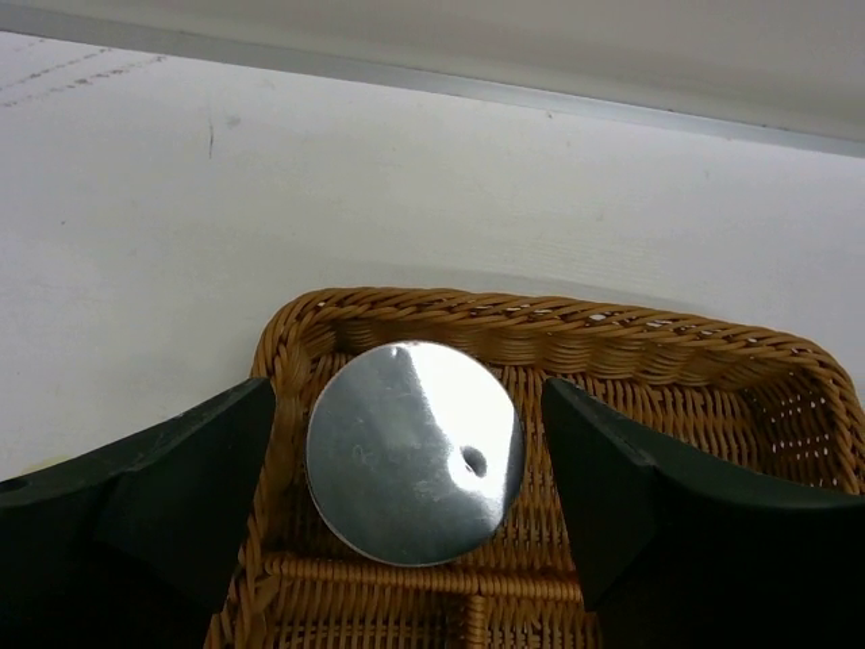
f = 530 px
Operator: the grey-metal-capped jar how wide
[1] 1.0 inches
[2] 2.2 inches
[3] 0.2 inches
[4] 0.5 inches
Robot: 2
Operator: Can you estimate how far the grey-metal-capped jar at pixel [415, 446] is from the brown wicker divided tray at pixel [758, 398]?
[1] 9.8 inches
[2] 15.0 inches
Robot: 1
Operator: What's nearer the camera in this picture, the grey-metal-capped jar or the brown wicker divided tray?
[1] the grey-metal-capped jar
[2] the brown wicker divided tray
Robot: 1
